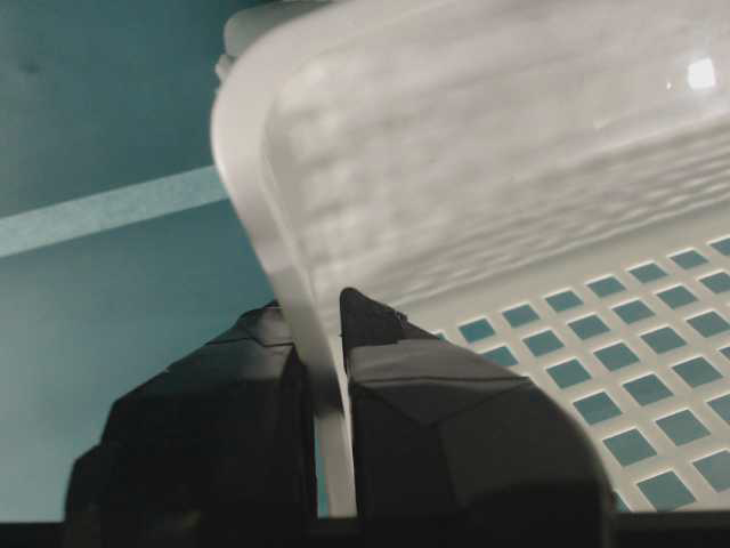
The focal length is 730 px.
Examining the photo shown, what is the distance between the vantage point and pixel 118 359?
0.839 feet

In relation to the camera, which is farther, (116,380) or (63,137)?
(116,380)

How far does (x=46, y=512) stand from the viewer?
0.904ft

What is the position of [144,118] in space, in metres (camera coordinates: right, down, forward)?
(-0.063, -0.046, 0.221)

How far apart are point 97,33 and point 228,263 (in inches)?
3.36

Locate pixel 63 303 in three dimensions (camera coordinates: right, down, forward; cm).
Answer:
(-9.6, 1.1, 24.0)

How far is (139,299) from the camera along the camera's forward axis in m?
0.248

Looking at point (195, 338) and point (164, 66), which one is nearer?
point (164, 66)

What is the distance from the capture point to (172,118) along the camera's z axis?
0.224 metres

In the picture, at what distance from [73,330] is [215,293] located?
1.92 inches

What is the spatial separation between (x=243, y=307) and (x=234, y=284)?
1.0cm

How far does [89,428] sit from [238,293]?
7.4 centimetres

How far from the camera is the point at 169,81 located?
21.8 cm

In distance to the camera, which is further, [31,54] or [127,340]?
[127,340]

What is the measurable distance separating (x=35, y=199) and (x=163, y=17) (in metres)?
0.068

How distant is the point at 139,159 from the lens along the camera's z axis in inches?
8.92

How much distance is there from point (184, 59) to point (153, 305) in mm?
85

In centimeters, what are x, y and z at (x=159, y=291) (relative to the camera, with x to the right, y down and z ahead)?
(-6.6, 0.8, 24.9)

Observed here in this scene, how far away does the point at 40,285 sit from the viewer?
0.772 feet

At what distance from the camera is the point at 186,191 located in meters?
0.236

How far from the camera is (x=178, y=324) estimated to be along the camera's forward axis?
257mm
